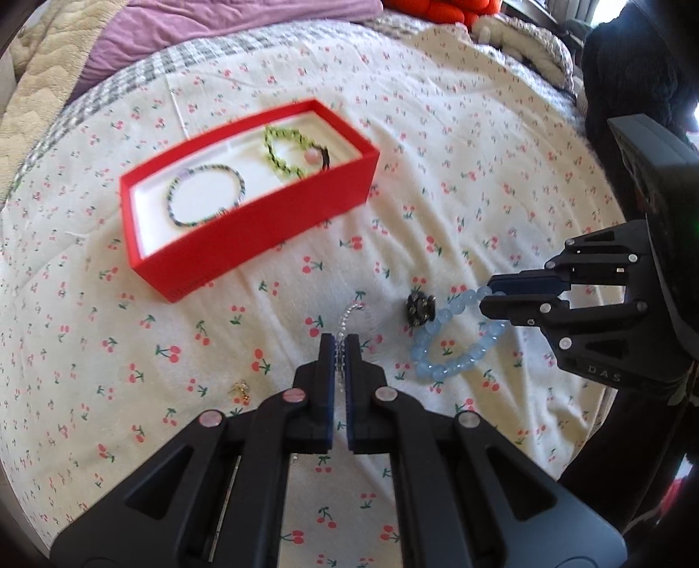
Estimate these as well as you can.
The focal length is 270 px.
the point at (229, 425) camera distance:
66 mm
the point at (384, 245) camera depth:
200 mm
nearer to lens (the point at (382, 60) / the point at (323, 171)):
the point at (323, 171)
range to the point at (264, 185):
175 mm
